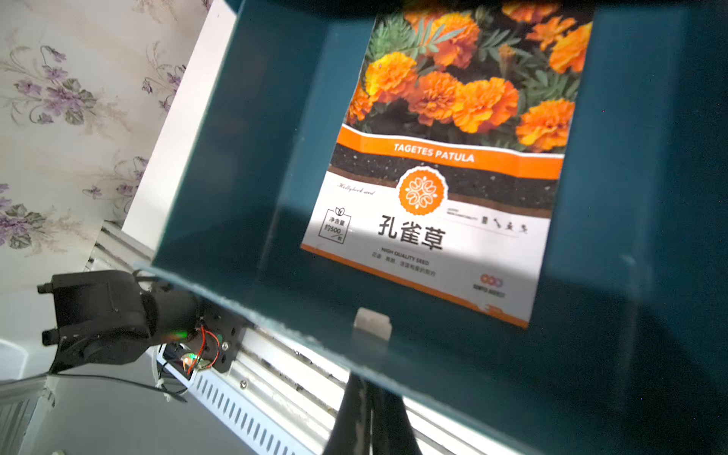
From the camera's viewpoint, the closer of the surface at 471,181 and the surface at 67,138 is the surface at 471,181.
Measured point to point, the surface at 151,225 and the surface at 70,154 are 17.6 cm apart.
From the viewpoint of this photo, the surface at 151,225 is 44.5 cm away.
The direct distance between the surface at 79,31 and the surface at 471,181 works out to 65.1 cm.
